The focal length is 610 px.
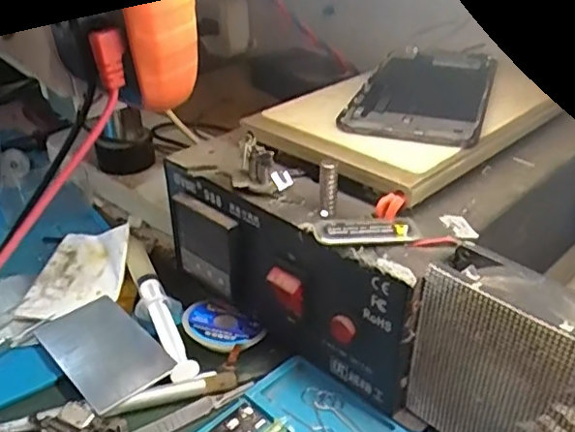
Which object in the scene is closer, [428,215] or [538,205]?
[428,215]

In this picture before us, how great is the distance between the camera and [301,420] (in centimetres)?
28.6

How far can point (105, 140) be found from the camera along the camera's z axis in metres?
0.423

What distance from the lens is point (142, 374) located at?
30.2cm

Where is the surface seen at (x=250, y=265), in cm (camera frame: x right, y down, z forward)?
(-1.9, 2.5, 31.3)

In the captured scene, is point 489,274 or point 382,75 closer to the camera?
point 489,274

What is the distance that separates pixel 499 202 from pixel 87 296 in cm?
23.1

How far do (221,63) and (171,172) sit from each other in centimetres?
34.4

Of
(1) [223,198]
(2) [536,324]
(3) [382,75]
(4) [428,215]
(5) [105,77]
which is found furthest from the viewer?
(3) [382,75]

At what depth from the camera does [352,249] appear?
0.253 meters

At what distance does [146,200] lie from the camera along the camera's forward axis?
1.415ft

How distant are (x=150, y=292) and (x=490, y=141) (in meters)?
0.198

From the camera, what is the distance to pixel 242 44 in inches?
25.76

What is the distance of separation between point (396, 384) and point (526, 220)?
10.9 centimetres

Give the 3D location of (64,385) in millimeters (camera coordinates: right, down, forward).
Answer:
(-115, 87, 315)

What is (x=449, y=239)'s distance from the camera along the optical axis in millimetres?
256

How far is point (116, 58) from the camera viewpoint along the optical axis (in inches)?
9.70

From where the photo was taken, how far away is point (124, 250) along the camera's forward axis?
0.369 m

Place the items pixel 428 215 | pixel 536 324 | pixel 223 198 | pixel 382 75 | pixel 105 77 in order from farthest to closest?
pixel 382 75 → pixel 223 198 → pixel 428 215 → pixel 105 77 → pixel 536 324

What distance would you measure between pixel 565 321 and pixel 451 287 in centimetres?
4.2

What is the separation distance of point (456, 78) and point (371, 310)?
16.9 centimetres

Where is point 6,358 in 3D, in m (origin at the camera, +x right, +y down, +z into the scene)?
(-0.147, 0.075, 0.321)
